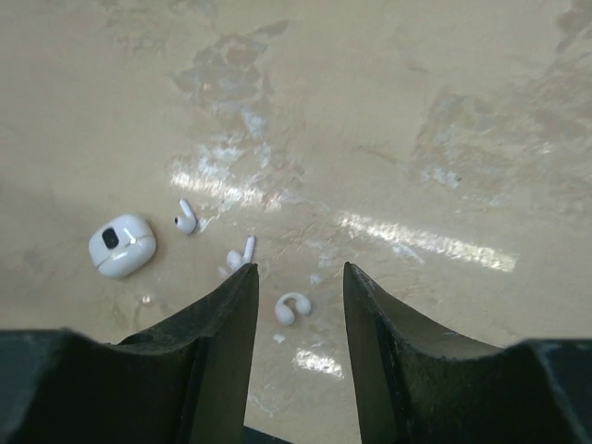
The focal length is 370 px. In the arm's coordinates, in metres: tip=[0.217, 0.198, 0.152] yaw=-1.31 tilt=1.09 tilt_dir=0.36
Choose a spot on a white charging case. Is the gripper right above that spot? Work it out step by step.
White charging case: pixel (124, 244)
Where the gripper would land: (333, 287)
Offset right in the image ≈ -0.165 m
Offset up in the image ≈ 0.034 m
Image right, in the arm's axes = (cos(yaw), sin(yaw)) = (cos(-1.31), sin(-1.31)) = (0.258, -0.966)
Image up, in the arm's axes = (-sin(yaw), cos(yaw)) = (0.966, 0.258)
Move = offset right · image right + offset up · image up = -0.165 · (0.258, -0.966) + 0.034 · (0.966, 0.258) = (-0.010, 0.168) m
Target = tip + move = (0.217, 0.198) + (-0.010, 0.168) = (0.207, 0.366) m
Length of the move = √((-0.010)² + 0.168²) = 0.168 m
Lined up (within 0.02 m)? 0.168 ≥ 0.02, so no
